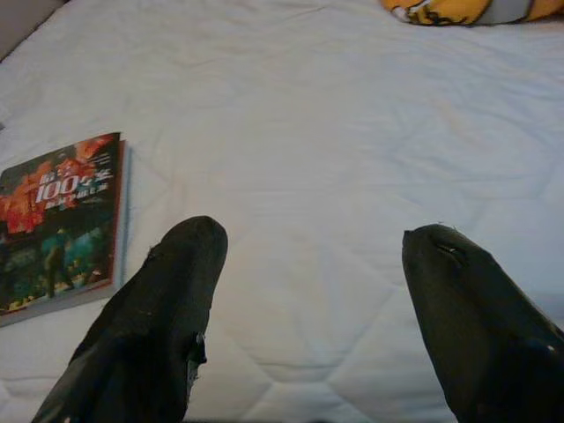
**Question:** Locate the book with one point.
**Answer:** (60, 220)

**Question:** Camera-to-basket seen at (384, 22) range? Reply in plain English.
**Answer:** No basket in view, so I can't say.

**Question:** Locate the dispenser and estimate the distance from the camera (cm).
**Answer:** I can't spot any dispenser.

